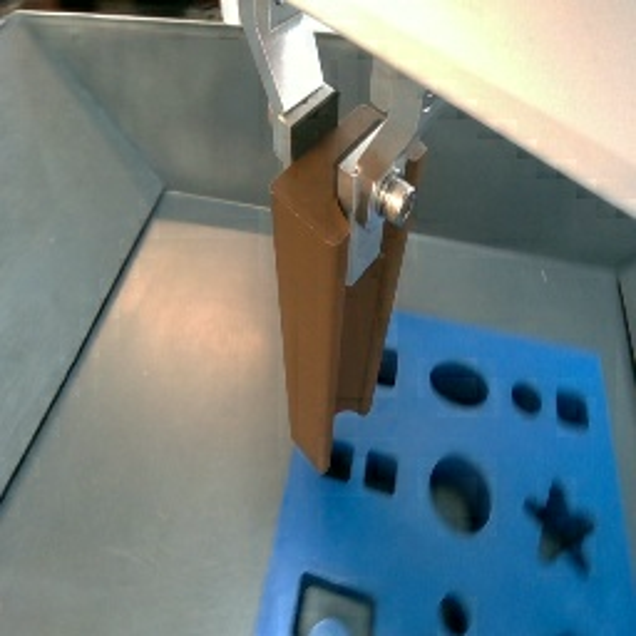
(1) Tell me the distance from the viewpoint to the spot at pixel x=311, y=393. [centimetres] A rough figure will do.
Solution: That's 18 centimetres.
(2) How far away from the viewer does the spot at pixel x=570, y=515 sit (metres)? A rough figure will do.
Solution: Approximately 0.27 metres.
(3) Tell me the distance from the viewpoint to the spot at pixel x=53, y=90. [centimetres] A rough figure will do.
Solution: That's 44 centimetres.
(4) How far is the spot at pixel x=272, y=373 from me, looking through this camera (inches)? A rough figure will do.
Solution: Maybe 15 inches.
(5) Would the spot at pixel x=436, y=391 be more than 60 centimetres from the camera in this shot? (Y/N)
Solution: N
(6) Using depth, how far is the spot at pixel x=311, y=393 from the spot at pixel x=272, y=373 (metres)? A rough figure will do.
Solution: roughly 0.21 metres
